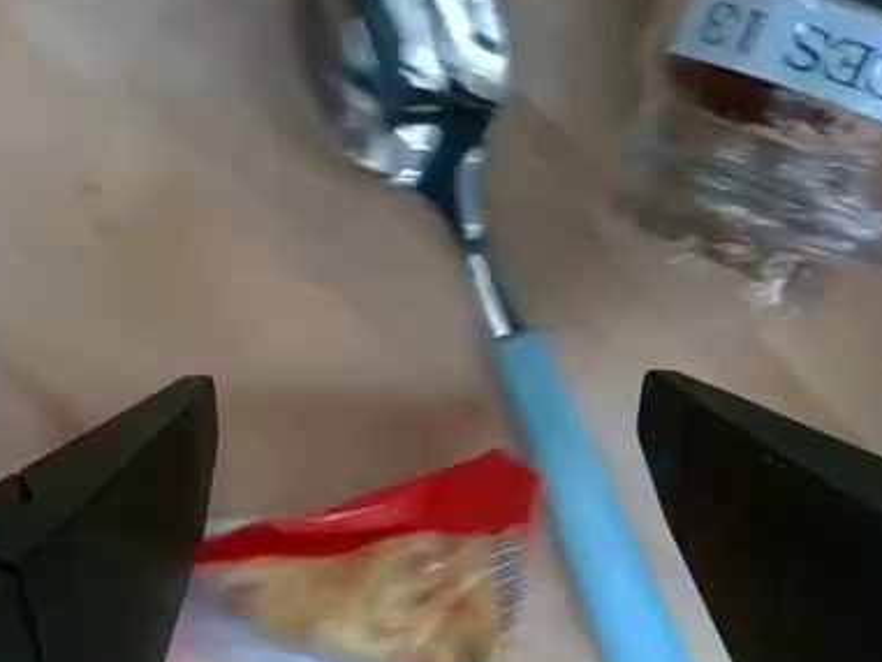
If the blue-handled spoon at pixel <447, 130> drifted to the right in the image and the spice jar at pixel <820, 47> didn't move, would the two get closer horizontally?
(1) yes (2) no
(1)
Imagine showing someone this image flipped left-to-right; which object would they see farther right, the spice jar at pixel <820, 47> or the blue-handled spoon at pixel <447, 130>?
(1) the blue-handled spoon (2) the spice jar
(1)
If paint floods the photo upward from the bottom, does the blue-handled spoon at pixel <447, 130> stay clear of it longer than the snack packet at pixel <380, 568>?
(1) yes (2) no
(1)
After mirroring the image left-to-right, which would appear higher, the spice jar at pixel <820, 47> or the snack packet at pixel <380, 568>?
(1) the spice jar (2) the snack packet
(1)
